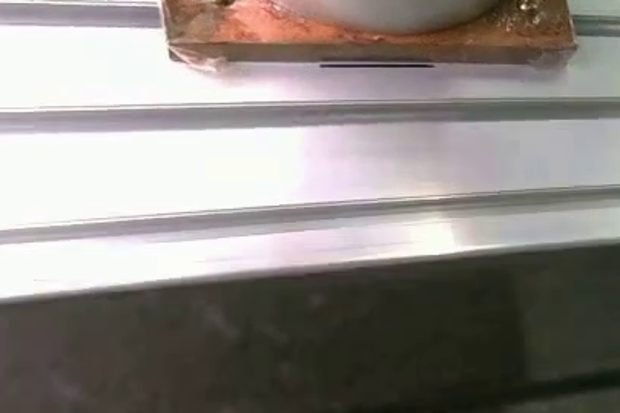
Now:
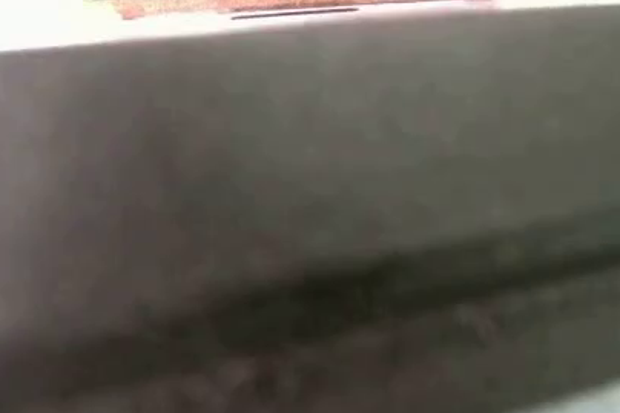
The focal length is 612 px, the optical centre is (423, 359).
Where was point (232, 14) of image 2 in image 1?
[321, 62]
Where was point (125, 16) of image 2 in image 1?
[232, 57]
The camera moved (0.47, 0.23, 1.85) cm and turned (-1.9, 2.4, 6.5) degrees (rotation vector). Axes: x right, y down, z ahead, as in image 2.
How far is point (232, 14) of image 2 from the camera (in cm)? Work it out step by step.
Same point in image 1: (321, 62)
Lens distortion: small
Corrected for the turn = (321, 62) rotated by (1.9, -2.4, -6.5) degrees = (257, 49)
Shift in y = 49 - 14 = 35 px
Pixels from centre = 49 - 359 = -310 px
Depth = (focal length * move down - pixels from centre * move ahead) / shift = (612 * 0.23 - (-310) * 1.85) / 35 = (140.76 - (-573.5)) / 35 = 714.26 / 35 = 20.4 cm
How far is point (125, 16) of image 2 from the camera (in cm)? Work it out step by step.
Same point in image 1: (232, 57)
Lens distortion: small
Corrected for the turn = (232, 57) rotated by (1.9, -2.4, -6.5) degrees = (165, 52)
Shift in x = 165 - 125 = 40 px
Pixels from centre = 165 - 423 = -258 px
Depth = (focal length * move right - pixels from centre * move ahead) / shift = (612 * 0.47 - (-258) * 1.85) / 40 = (287.64 - (-477.3)) / 40 = 764.94 / 40 = 19.1 cm
